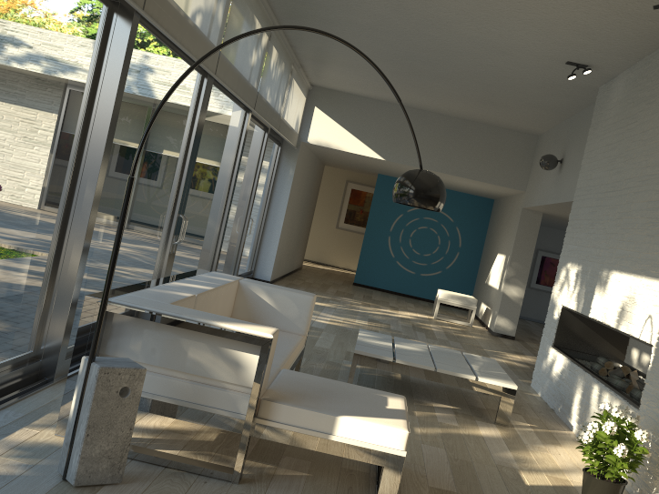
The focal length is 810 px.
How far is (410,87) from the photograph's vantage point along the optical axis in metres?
10.3

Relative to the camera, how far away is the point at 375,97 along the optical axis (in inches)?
466

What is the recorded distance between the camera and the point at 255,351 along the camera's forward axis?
3606 millimetres

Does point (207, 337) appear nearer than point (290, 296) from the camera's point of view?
Yes

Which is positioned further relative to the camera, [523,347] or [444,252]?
[444,252]

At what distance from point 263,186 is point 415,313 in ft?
10.6

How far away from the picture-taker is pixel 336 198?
1934cm

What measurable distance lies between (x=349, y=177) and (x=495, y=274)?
6975mm

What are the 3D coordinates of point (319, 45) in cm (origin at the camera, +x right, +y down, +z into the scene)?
(-10, -226, 900)

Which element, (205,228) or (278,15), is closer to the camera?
(205,228)

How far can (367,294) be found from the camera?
14218 mm

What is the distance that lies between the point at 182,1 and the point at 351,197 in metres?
14.3

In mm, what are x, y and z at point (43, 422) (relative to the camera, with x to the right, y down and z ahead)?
(-1321, 812, 3822)

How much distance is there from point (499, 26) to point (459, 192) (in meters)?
8.85

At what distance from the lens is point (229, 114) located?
7483mm

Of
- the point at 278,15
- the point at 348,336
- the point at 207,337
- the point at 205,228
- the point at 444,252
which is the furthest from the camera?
the point at 444,252

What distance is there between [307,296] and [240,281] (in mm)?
470

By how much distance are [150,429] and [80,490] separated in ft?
3.02

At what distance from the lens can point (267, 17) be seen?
7811mm

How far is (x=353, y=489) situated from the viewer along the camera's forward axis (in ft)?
12.4

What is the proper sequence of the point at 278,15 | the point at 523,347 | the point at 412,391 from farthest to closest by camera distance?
the point at 523,347 > the point at 278,15 > the point at 412,391

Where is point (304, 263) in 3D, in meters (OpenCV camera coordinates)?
(-0.57, 0.38, 18.64)

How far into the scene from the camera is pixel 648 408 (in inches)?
186
